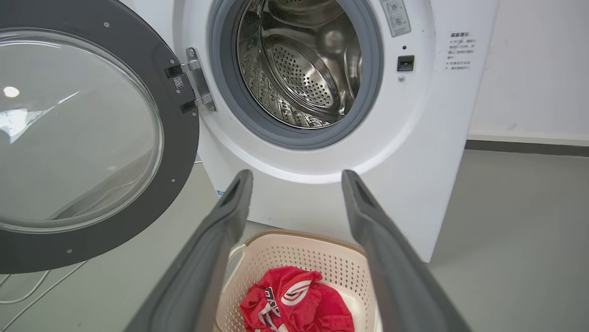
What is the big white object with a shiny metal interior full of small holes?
It is a front-loading washing machine.
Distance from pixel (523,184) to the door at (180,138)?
about 102.2 cm
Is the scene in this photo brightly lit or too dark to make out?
It is brightly lit, and things are easy to make out.
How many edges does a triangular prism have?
Nine edges
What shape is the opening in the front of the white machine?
Round, like a circle
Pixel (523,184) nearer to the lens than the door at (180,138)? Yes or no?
no
